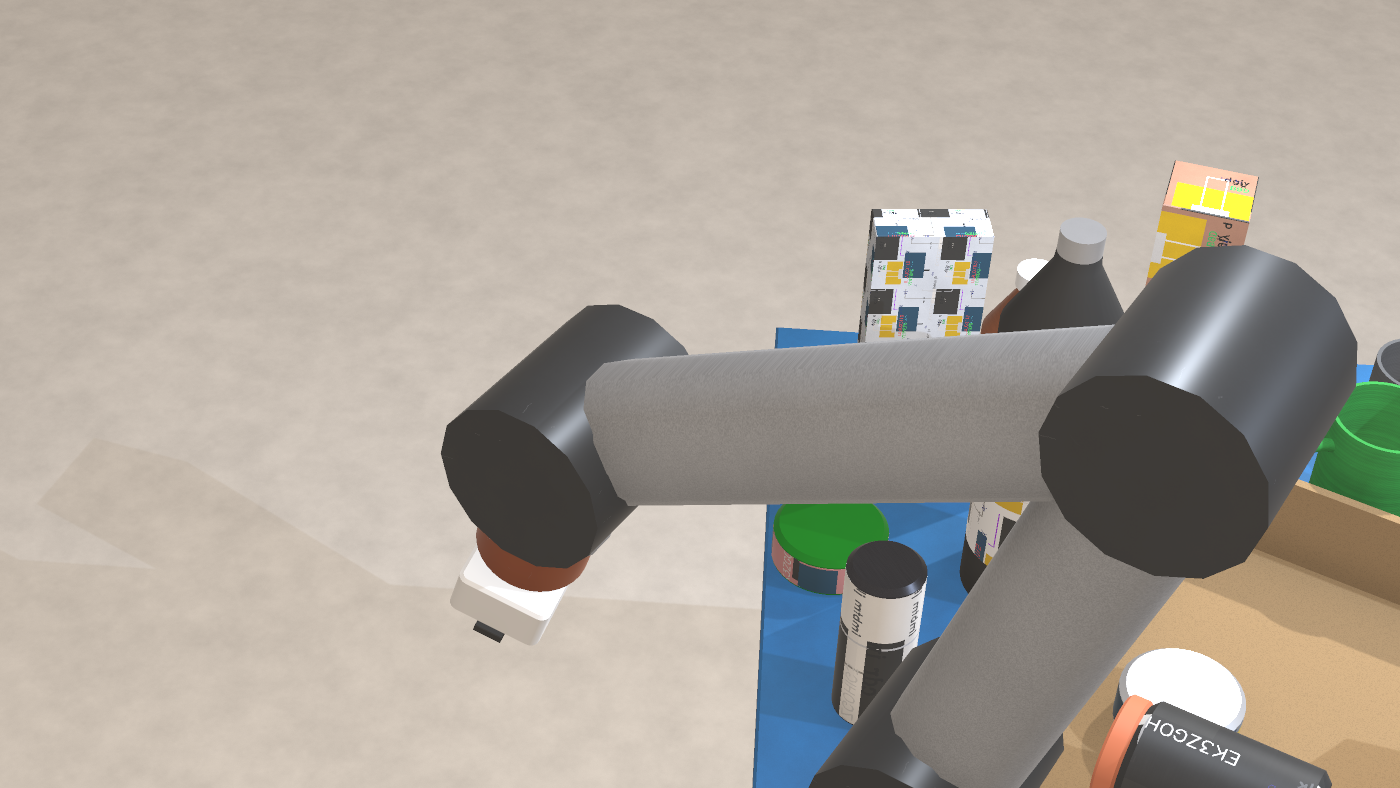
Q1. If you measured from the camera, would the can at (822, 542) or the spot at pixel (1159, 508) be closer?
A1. the spot at pixel (1159, 508)

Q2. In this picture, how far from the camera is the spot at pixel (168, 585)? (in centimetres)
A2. 271 centimeters

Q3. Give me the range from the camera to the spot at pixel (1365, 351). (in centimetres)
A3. 319 centimeters

